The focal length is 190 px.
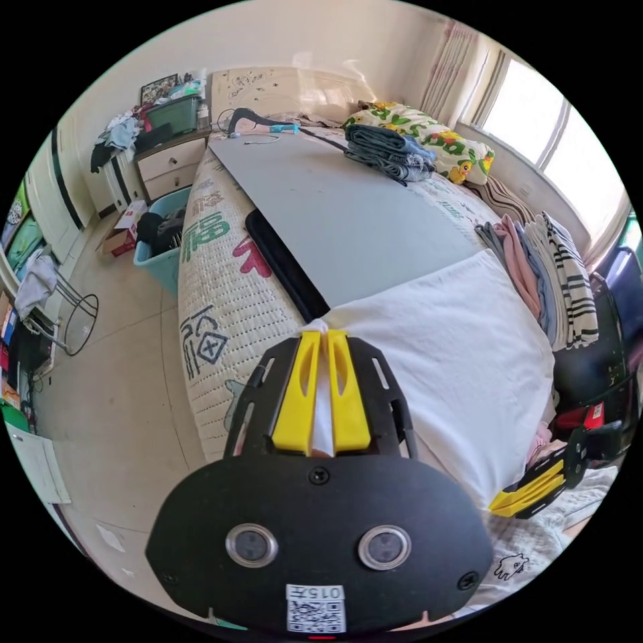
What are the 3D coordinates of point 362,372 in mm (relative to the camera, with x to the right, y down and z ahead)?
(18, 22, 88)

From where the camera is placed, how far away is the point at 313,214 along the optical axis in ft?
0.867

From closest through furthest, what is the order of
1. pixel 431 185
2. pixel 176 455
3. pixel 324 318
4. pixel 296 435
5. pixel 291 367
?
pixel 296 435, pixel 291 367, pixel 324 318, pixel 176 455, pixel 431 185

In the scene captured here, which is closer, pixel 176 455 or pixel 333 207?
pixel 333 207

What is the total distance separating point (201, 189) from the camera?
32.3 centimetres

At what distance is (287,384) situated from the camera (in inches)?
3.28

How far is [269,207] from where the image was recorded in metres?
0.260

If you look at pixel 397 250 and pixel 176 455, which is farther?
pixel 176 455

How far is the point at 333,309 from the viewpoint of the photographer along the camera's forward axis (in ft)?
0.605

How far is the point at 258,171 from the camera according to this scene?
0.338 metres

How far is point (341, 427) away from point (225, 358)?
0.133m

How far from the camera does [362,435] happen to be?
2.44 inches

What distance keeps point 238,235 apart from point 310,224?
106mm

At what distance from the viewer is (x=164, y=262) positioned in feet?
1.446

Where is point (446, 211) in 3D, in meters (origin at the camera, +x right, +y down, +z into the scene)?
(0.367, -0.345, 0.427)

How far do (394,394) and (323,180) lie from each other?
449 millimetres

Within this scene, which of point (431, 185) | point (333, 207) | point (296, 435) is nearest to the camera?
point (296, 435)

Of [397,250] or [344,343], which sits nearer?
[344,343]

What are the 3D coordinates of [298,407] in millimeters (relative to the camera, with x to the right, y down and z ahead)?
(-11, 33, 73)

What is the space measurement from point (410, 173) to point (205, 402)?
734 mm

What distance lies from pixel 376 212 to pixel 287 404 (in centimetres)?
35.7

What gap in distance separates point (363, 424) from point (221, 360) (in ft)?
0.467

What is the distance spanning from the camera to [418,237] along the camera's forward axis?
291 millimetres
